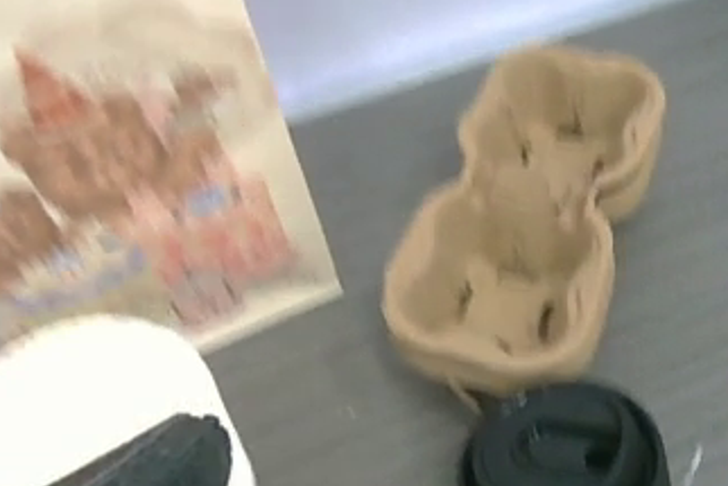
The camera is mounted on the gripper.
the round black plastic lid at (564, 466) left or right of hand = right
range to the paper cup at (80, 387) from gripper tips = 200 millimeters
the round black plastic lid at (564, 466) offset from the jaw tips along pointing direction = 110 millimeters
